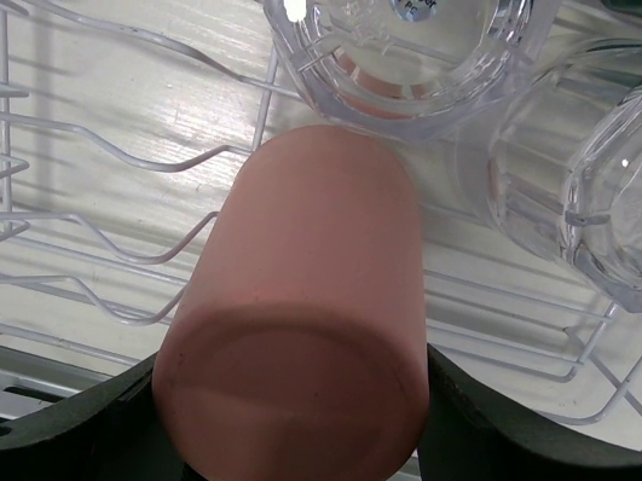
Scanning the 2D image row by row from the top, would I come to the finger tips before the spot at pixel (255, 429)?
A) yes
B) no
A) yes
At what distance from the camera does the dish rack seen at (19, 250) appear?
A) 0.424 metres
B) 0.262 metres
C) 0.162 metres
B) 0.262 metres
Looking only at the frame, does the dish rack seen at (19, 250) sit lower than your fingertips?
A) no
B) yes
A) no
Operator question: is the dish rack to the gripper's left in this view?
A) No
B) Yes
B) Yes
